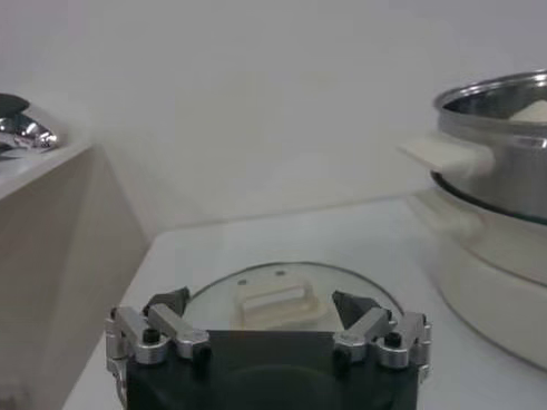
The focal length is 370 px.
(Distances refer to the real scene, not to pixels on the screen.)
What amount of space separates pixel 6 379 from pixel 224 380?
105.1 centimetres

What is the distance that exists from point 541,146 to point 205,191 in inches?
20.67

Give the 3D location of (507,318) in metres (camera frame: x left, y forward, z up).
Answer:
(-0.208, 0.339, -0.101)

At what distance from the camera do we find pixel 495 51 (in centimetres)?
60.6

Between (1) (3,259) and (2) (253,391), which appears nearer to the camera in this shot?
(2) (253,391)

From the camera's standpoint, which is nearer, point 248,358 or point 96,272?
point 248,358

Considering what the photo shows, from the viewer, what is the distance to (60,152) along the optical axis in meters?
0.55

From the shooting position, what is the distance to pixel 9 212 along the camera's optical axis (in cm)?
69.2

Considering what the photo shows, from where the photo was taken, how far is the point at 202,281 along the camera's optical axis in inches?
21.03

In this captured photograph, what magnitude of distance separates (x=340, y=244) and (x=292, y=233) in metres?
0.09

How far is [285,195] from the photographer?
0.69 metres

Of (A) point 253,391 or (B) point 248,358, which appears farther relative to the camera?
(B) point 248,358

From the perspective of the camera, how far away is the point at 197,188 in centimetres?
68.5

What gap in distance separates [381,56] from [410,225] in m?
0.28

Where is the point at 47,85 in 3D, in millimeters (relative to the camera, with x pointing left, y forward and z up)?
(392, 605, 208)

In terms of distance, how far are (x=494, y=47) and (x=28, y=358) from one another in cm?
115.2

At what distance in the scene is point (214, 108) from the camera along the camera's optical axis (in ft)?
2.07

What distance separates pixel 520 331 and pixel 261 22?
52.6cm

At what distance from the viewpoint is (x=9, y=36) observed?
1.885ft

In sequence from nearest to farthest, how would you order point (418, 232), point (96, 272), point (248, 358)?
point (248, 358), point (418, 232), point (96, 272)

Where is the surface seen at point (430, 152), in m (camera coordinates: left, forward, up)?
(-0.136, 0.328, 0.046)

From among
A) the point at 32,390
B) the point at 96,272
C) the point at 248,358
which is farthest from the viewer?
the point at 32,390

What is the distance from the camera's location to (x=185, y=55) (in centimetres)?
59.5
